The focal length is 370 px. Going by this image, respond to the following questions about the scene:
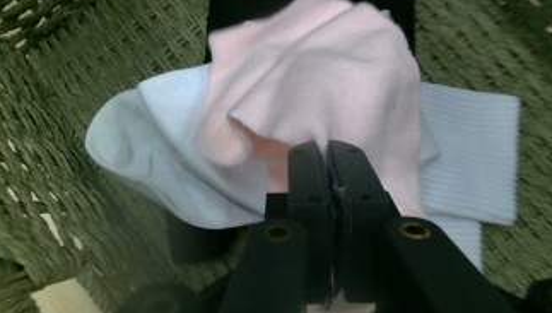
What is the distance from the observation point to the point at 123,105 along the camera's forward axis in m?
0.20

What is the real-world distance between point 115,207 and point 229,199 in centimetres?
6.9

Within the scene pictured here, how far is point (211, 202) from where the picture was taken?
0.637ft

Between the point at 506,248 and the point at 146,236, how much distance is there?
20.1 centimetres

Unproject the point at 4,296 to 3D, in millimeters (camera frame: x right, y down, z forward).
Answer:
(-79, 41, 112)

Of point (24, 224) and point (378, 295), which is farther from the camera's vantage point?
point (24, 224)

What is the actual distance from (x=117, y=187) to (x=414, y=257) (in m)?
0.20

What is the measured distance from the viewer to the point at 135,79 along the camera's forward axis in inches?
8.86

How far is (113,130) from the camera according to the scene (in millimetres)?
196

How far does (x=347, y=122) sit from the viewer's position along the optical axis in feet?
0.41

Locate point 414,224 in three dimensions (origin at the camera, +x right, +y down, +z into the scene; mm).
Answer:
(27, 14, 73)

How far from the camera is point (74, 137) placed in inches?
8.81

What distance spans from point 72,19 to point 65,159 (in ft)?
0.32

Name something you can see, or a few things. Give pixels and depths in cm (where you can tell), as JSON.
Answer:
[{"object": "pale blue sock", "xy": [140, 151], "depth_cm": 20.4}, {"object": "pink sock", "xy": [322, 55]}]

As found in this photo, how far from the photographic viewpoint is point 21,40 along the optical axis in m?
0.22

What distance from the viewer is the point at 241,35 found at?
7.21 inches

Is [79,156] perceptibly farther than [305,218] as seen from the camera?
Yes
